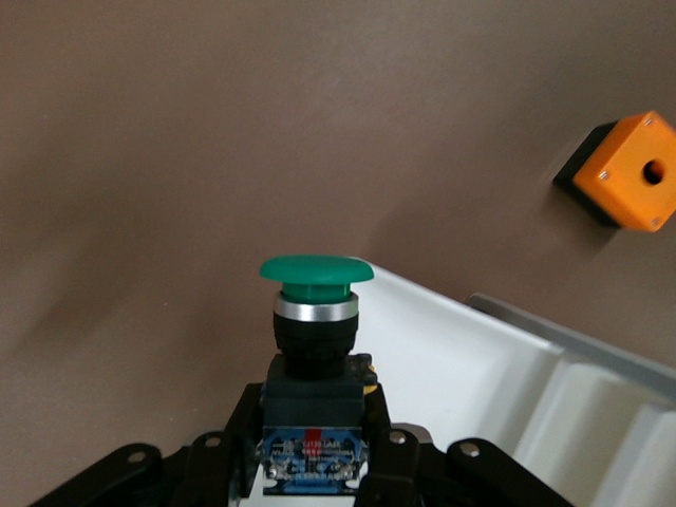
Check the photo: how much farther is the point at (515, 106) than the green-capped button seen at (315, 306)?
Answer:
From the camera, the point at (515, 106) is more distant than the green-capped button seen at (315, 306) by 263mm.
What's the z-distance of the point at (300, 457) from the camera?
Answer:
The point at (300, 457) has a depth from the camera of 134mm.
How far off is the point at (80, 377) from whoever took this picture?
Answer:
The point at (80, 377) has a depth from the camera of 389mm.
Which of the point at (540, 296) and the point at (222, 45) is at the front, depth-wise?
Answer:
Comparing how far the point at (540, 296) and the point at (222, 45) are from the camera, the nearer is the point at (222, 45).
